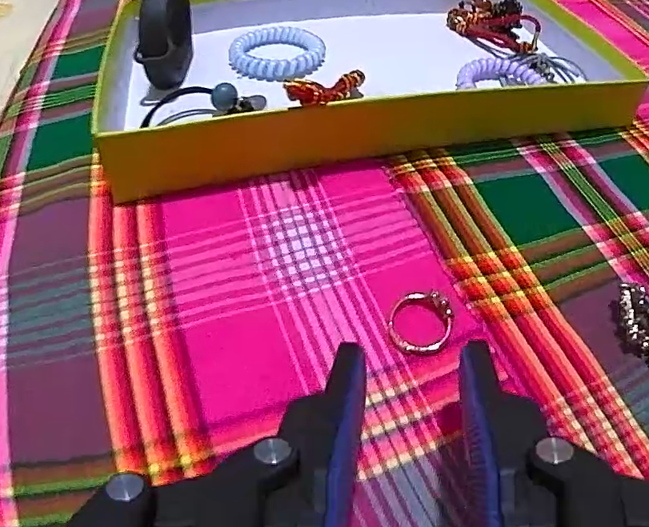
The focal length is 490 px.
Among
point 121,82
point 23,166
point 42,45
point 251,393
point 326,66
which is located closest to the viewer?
point 251,393

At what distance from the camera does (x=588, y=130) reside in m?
0.236

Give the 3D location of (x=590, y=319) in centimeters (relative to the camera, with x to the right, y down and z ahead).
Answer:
(9.7, 2.2, 16.2)

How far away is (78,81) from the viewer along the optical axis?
0.812 ft

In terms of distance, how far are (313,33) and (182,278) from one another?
0.631 feet

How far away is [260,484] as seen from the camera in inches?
2.97

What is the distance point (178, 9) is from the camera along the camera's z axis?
0.730 feet

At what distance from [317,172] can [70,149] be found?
0.123 m

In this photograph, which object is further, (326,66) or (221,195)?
(326,66)

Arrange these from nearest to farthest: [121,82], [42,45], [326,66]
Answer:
[121,82], [326,66], [42,45]

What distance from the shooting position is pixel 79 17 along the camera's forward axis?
0.999ft

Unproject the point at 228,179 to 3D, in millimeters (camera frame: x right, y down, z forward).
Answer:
(-40, -34, 197)

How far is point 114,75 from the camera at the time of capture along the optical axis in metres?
0.217

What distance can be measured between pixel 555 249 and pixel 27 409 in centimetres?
20.4

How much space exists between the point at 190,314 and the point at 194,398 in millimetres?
30

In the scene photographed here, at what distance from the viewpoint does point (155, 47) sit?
0.211 m

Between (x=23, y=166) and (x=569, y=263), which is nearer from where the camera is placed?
(x=569, y=263)

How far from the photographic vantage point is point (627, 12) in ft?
1.195

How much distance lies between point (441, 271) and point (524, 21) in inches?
9.73

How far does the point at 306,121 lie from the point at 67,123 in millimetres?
135

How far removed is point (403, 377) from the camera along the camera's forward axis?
0.150 meters

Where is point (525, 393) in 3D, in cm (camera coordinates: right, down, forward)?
(6.3, 4.3, 14.4)
